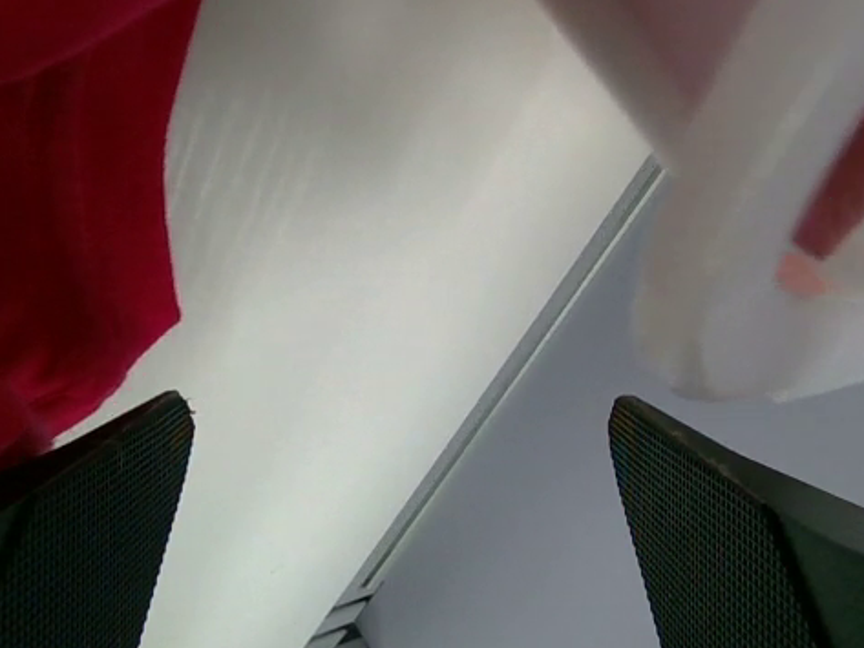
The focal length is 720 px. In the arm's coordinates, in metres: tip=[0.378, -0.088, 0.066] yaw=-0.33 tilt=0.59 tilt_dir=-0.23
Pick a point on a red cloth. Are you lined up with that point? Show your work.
Red cloth: at (10, 17)
Where the gripper would land: (282, 257)
Offset right in the picture ≈ -0.040 m
Offset up in the picture ≈ 0.080 m
Picture right, in the arm's axes = (cos(yaw), sin(yaw)) = (cos(-0.33), sin(-0.33)) = (0.946, -0.324)
Picture up, in the arm's axes = (-sin(yaw), cos(yaw)) = (0.324, 0.946)
Move = offset right * picture right + offset up * picture up = -0.040 * (0.946, -0.324) + 0.080 * (0.324, 0.946) = (-0.012, 0.089) m
New position = tip + move = (0.378, -0.088) + (-0.012, 0.089) = (0.366, 0.001) m
Distance to move = sqrt((-0.012)^2 + 0.089^2) = 0.090 m
Lined up (within 0.02 m)? 0.090 >= 0.02, so no
